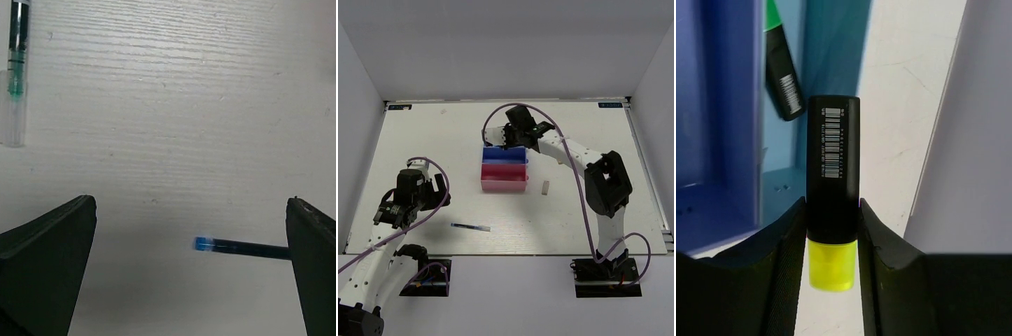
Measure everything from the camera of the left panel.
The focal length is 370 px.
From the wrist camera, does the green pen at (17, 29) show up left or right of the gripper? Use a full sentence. In the photo, the green pen at (17, 29) is found to the left of the gripper.
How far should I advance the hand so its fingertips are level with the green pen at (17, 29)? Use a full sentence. In the gripper's forward direction, the gap from the tips to the green pen at (17, 29) measures 0.113 meters.
